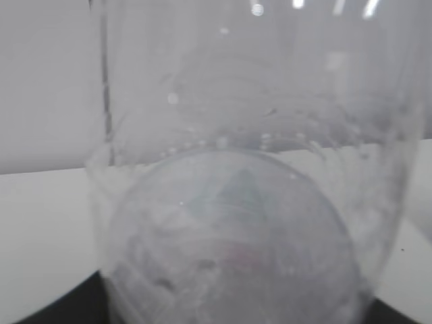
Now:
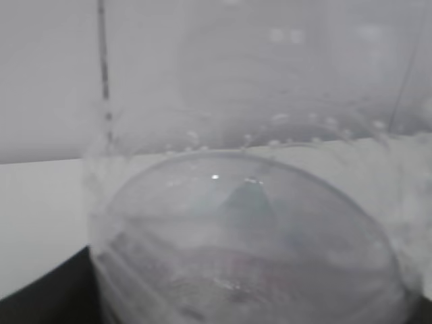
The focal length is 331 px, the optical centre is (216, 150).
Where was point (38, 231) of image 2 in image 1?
[42, 247]
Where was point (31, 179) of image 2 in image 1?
[34, 194]
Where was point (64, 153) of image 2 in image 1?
[66, 166]
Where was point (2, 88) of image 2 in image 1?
[6, 105]
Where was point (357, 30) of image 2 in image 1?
[351, 45]
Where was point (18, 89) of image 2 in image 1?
[21, 106]
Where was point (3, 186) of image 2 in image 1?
[7, 201]
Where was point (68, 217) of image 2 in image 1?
[71, 232]
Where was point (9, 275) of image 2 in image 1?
[15, 291]
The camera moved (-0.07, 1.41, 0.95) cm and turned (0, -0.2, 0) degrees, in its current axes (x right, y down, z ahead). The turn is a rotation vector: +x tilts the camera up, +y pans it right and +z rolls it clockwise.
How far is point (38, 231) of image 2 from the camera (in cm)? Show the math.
In image 1: (42, 247)
Lens distortion: small
Corrected for the turn = (42, 247) rotated by (0, 0.2, 0) degrees = (43, 247)
Shift in y = 247 − 231 = 16 px
Pixels from centre = 247 − 150 = 97 px
Depth = (focal length × move down − pixels from centre × move ahead) ÷ shift = (331 × 1.41 − 97 × 0.95) ÷ 16 = (466.71 − 92.15) ÷ 16 = 374.56 ÷ 16 = 23.4 cm
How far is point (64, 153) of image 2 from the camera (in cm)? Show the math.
In image 1: (66, 166)
Lens distortion: small
Corrected for the turn = (66, 166) rotated by (0, 0.2, 0) degrees = (67, 166)
Shift in y = 166 − 153 = 13 px
Pixels from centre = 166 − 150 = 16 px
Depth = (focal length × move down − pixels from centre × move ahead) ÷ shift = (331 × 1.41 − 16 × 0.95) ÷ 13 = (466.71 − 15.2) ÷ 13 = 451.51 ÷ 13 = 34.7 cm
